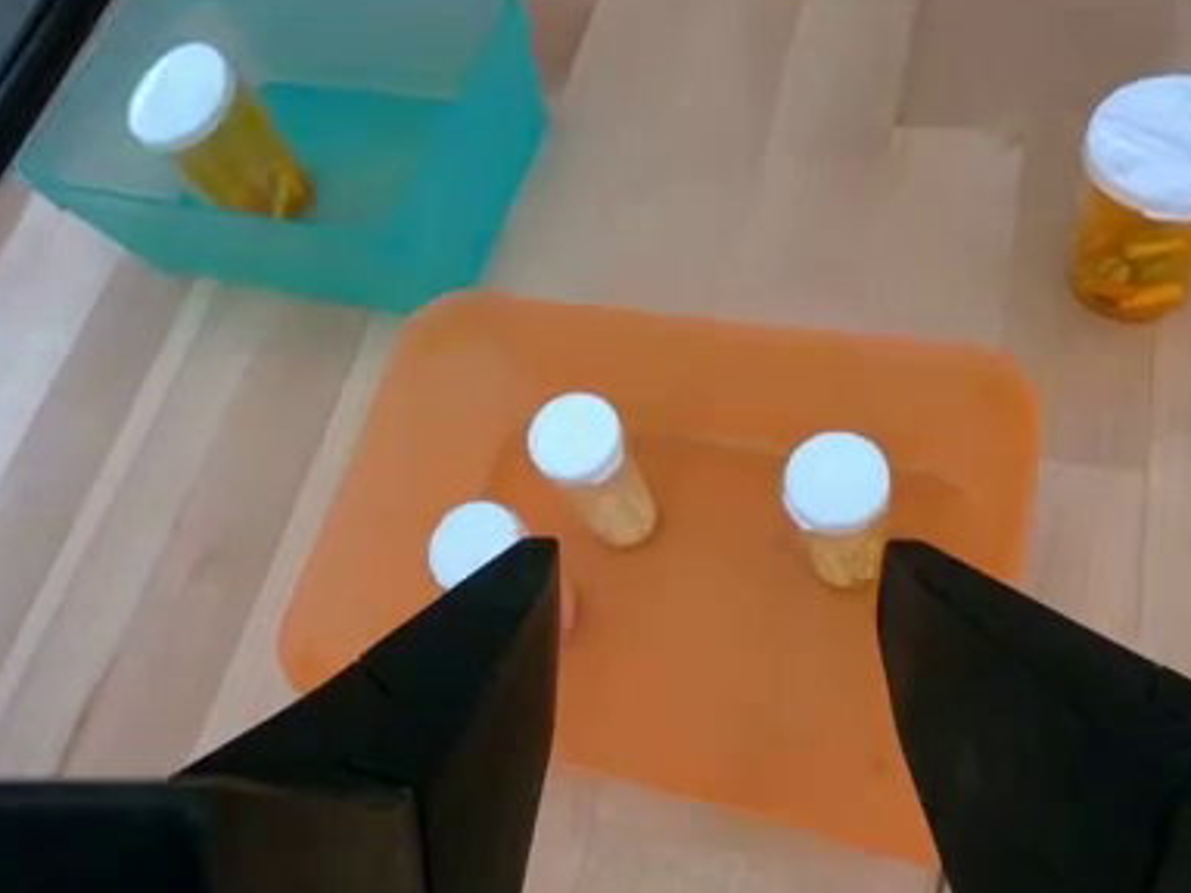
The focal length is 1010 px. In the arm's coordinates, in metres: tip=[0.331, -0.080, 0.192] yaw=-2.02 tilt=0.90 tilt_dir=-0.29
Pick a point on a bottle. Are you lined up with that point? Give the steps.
Bottle: pixel (1180, 135)
Where the gripper would land if it went straight down: (801, 863)
Offset right in the image ≈ 0.123 m
Offset up in the image ≈ 0.174 m
Image right, in the arm's axes = (cos(yaw), sin(yaw)) = (cos(-2.02), sin(-2.02)) = (-0.434, -0.901)
Image up, in the arm's axes = (-sin(yaw), cos(yaw)) = (0.901, -0.434)
Move = offset right × image right + offset up × image up = 0.123 × (-0.434, -0.901) + 0.174 × (0.901, -0.434) = (0.103, -0.186) m
Target = tip + move = (0.331, -0.080) + (0.103, -0.186) = (0.434, -0.266) m
Distance to move = √(0.103² + (-0.186)²) = 0.213 m
Lined up (within 0.02 m)? 0.213 ≥ 0.02, so no
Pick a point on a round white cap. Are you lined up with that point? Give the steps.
Round white cap: pixel (841, 474)
Where the gripper would land if it went straight down: (801, 863)
Offset right in the image ≈ 0.020 m
Offset up in the image ≈ 0.083 m
Image right, in the arm's axes = (cos(yaw), sin(yaw)) = (cos(-2.02), sin(-2.02)) = (-0.434, -0.901)
Image up, in the arm's axes = (-sin(yaw), cos(yaw)) = (0.901, -0.434)
Move = offset right × image right + offset up × image up = 0.020 × (-0.434, -0.901) + 0.083 × (0.901, -0.434) = (0.066, -0.054) m
Target = tip + move = (0.331, -0.080) + (0.066, -0.054) = (0.397, -0.134) m
Distance to move = √(0.066² + (-0.054)²) = 0.085 m
Lined up (within 0.02 m)? 0.085 ≥ 0.02, so no
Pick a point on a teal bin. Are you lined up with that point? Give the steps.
Teal bin: pixel (377, 48)
Where the gripper would land if it went straight down: (801, 863)
Offset right in the image ≈ -0.153 m
Offset up in the image ≈ 0.326 m
Image right, in the arm's axes = (cos(yaw), sin(yaw)) = (cos(-2.02), sin(-2.02)) = (-0.434, -0.901)
Image up, in the arm's axes = (-sin(yaw), cos(yaw)) = (0.901, -0.434)
Move = offset right × image right + offset up × image up = -0.153 × (-0.434, -0.901) + 0.326 × (0.901, -0.434) = (0.360, -0.004) m
Target = tip + move = (0.331, -0.080) + (0.360, -0.004) = (0.691, -0.084) m
Distance to move = √(0.360² + (-0.004)²) = 0.360 m
Lined up (within 0.02 m)? 0.360 ≥ 0.02, so no
